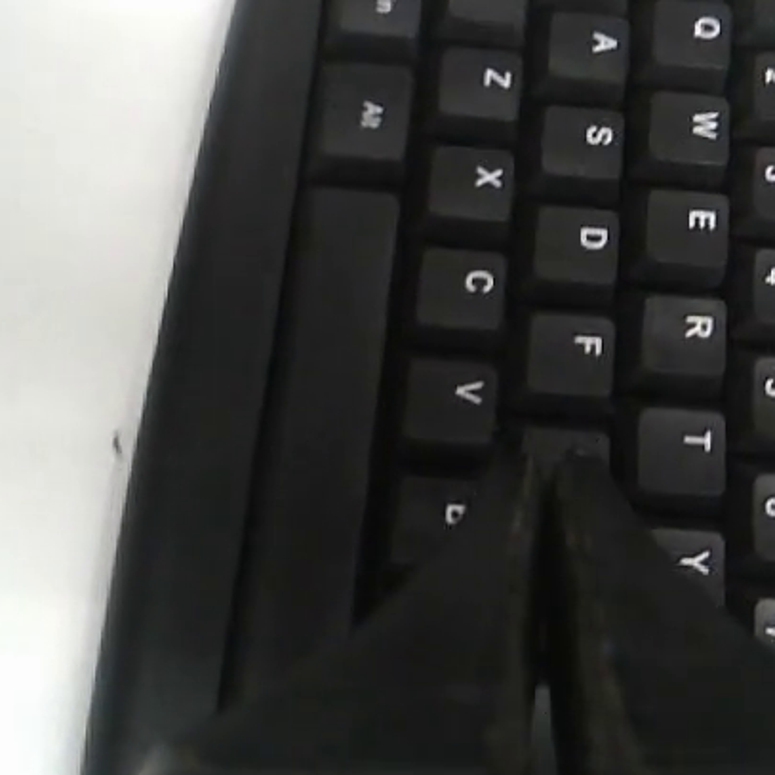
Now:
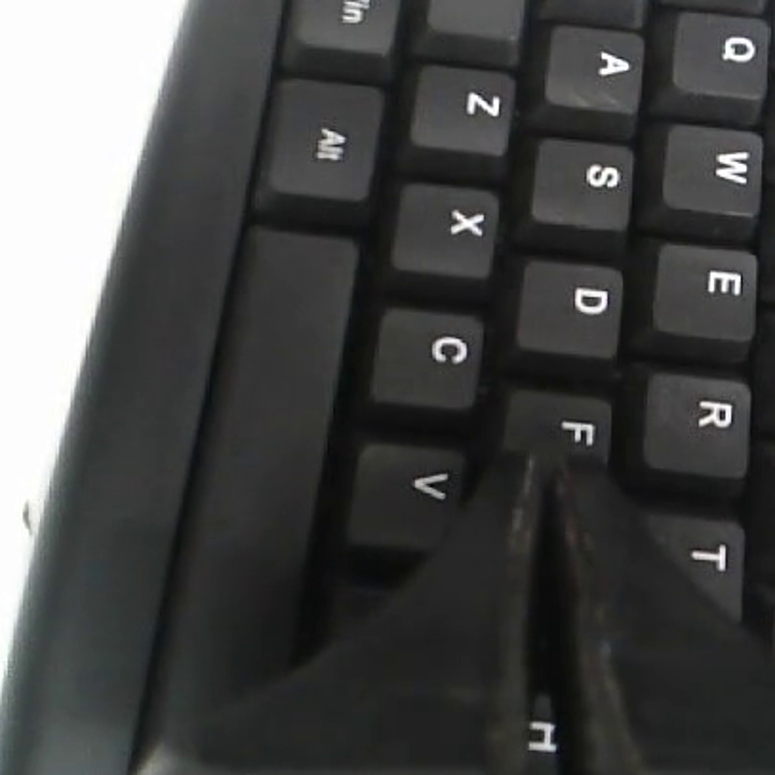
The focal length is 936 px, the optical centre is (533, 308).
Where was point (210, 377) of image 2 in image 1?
[280, 310]
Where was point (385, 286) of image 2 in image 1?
[423, 232]
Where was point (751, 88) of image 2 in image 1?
[717, 60]
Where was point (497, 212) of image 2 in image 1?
[513, 168]
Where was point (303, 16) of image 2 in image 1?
[341, 8]
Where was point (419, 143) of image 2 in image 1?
[445, 112]
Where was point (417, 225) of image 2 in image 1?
[448, 178]
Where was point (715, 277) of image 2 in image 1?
[694, 215]
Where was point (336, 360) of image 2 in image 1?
[386, 292]
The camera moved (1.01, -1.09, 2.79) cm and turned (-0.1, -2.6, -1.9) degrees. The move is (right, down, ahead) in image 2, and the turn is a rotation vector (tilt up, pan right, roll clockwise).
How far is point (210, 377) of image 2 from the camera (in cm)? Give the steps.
Match in image 1: (280, 310)
Lens distortion: small
Without the rotation = (280, 310) rotated by (0.1, 2.6, 1.9) degrees = (325, 301)
Parallax in x = 325 − 210 = 115 px
Pixels from centre = 325 − 533 = -208 px
Depth = (focal length × move right − pixels from centre × move ahead) / parallax = (936 × 1.01 − (-208) × 2.79) / 115 = (945.36 − (-580.32)) / 115 = 1525.68 / 115 = 13.3 cm
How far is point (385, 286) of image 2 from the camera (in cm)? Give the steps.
Match in image 1: (423, 232)
Lens distortion: small
Without the rotation = (423, 232) rotated by (0.1, 2.6, 1.9) degrees = (468, 228)
Parallax in x = 468 − 385 = 83 px
Pixels from centre = 468 − 533 = -65 px
Depth = (focal length × move right − pixels from centre × move ahead) / parallax = (936 × 1.01 − (-65) × 2.79) / 83 = (945.36 − (-181.35)) / 83 = 1126.71 / 83 = 13.6 cm
